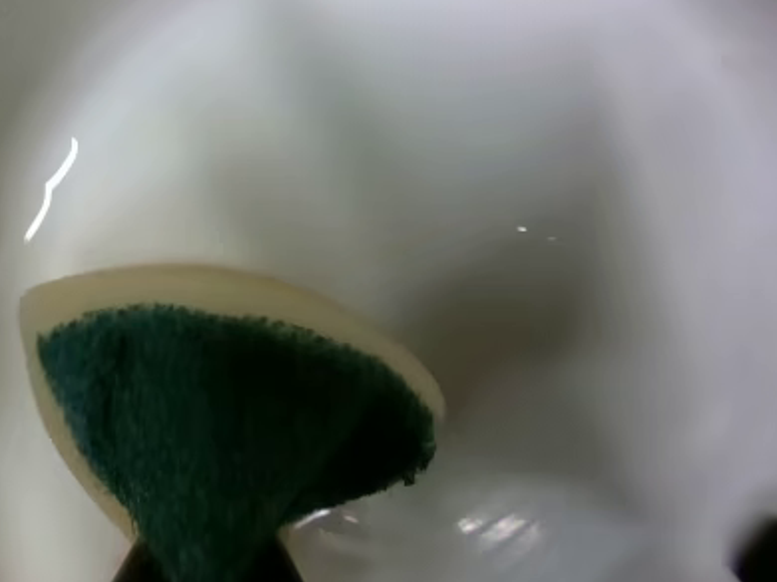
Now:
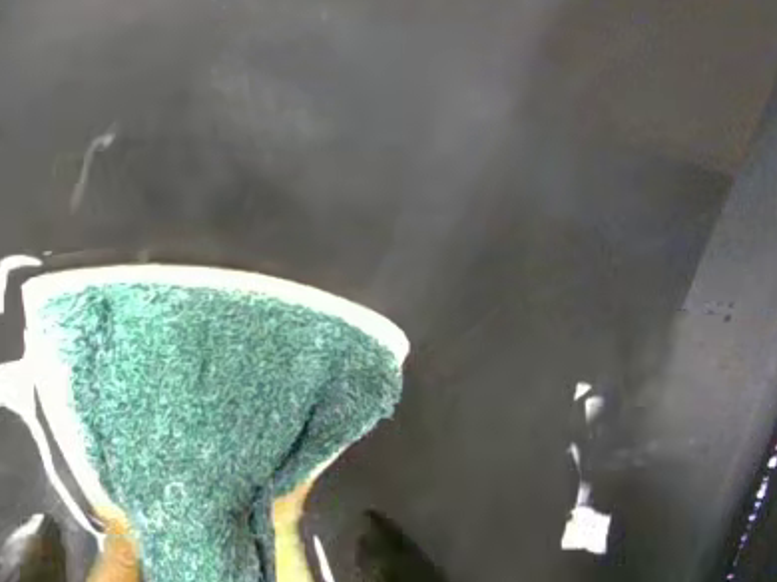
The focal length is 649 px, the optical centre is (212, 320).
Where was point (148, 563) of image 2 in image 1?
moved
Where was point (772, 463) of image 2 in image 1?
out of view
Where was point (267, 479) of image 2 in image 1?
moved
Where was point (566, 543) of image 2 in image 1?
out of view
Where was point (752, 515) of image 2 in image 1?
out of view
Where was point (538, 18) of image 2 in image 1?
out of view
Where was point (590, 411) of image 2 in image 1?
out of view
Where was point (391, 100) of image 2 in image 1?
out of view
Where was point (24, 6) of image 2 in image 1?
out of view
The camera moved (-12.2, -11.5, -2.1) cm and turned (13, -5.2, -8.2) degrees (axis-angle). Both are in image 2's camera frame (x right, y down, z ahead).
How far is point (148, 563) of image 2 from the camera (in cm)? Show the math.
Match in image 1: it moved, so can't triangulate
Depth by eye ≈ 8.8 cm
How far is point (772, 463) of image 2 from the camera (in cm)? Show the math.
Match in image 1: out of view, so can't triangulate
Depth by eye ≈ 11.6 cm
